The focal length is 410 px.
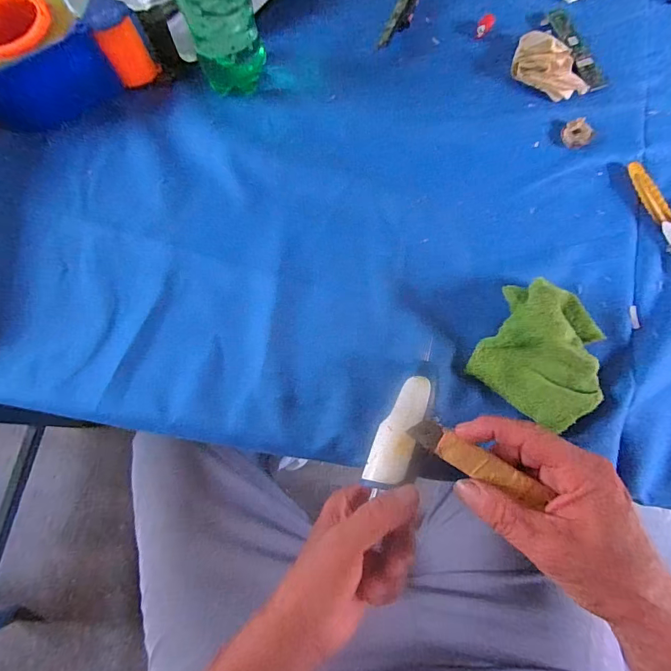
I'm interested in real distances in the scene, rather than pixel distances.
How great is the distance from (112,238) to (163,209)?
51mm

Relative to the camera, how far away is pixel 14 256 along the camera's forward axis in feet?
1.16

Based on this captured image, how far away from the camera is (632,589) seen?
0.22 m

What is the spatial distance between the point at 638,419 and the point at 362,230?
0.26 m

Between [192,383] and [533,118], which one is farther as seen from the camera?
[533,118]

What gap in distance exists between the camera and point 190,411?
1.061 feet

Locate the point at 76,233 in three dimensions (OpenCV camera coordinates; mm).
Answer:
(-229, -90, 359)

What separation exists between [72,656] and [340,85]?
115.1 cm

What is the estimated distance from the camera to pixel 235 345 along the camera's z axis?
13.15 inches

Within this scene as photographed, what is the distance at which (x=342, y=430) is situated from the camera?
12.48 inches

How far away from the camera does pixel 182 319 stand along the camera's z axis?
0.34 m

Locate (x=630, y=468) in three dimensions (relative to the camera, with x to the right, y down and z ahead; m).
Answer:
(0.219, 0.098, 0.306)

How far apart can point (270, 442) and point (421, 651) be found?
0.766ft

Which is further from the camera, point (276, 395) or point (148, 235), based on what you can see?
point (148, 235)

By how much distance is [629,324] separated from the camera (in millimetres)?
329

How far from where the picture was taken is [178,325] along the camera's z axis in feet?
1.12

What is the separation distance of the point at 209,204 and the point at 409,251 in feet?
0.60

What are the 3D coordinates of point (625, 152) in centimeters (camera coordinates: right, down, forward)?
(25.9, -16.4, 36.1)

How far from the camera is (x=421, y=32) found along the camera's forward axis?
398 mm

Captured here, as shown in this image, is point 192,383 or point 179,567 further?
point 179,567

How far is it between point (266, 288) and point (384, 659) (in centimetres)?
33.1

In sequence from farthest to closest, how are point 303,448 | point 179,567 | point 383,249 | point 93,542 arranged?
point 93,542, point 179,567, point 383,249, point 303,448

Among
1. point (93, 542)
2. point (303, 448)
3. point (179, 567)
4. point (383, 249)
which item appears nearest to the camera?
point (303, 448)
